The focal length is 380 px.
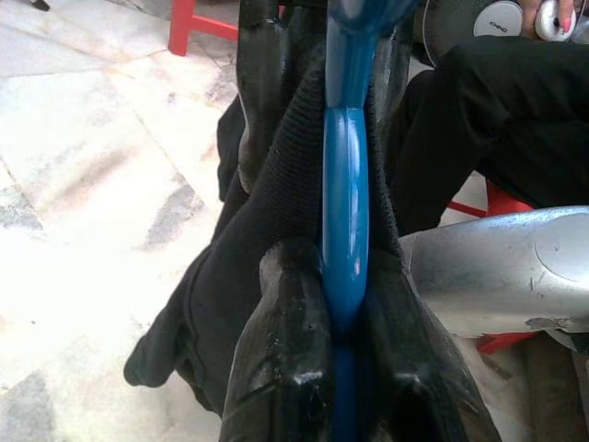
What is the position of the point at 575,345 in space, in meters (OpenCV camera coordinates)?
(0.202, 0.091, 0.268)

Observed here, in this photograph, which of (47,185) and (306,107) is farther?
(47,185)

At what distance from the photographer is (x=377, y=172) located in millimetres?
88

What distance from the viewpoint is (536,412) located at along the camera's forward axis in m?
0.93

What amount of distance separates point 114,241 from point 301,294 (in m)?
0.83

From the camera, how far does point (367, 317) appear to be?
0.07 metres

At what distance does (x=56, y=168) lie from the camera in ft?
2.75

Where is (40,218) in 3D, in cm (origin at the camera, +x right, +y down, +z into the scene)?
(-53.7, -0.4, 77.6)

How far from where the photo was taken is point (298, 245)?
9.0 cm

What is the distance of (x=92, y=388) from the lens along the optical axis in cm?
65.8

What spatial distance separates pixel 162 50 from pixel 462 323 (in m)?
1.12

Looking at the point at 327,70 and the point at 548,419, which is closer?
the point at 327,70

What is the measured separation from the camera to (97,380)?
2.182 feet

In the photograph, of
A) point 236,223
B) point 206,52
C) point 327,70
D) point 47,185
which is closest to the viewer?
point 327,70

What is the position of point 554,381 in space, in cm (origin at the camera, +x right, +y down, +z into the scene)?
(63.0, 39.4, 90.6)

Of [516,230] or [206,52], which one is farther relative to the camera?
[206,52]

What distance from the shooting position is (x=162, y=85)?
1024 mm

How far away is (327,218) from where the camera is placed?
0.233 ft

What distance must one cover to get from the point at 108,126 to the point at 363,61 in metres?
1.00

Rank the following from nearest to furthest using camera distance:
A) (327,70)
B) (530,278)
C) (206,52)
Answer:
(327,70) → (530,278) → (206,52)

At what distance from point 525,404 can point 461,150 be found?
77.7cm

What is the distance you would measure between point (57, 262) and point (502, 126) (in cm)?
83.4
